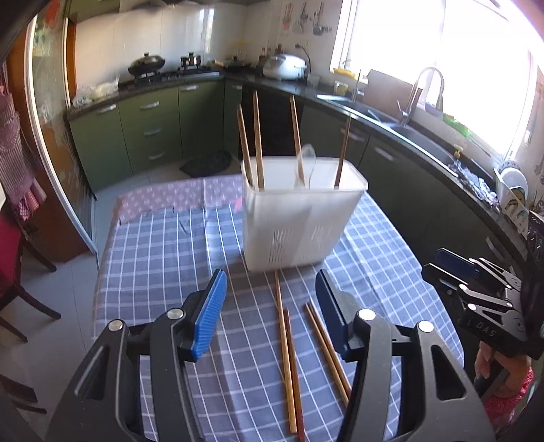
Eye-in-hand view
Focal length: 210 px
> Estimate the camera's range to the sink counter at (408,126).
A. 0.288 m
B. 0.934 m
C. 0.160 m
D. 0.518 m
B
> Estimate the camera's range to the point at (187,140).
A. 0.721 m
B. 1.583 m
B
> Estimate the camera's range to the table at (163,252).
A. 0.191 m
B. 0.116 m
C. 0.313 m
C
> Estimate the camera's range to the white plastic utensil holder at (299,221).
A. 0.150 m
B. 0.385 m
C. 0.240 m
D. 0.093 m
C
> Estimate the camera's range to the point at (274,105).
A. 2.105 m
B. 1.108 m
B
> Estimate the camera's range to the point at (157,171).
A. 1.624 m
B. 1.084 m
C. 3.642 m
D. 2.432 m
A
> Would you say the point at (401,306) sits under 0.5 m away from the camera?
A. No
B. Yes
B
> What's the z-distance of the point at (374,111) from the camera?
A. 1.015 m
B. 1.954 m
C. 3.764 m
A
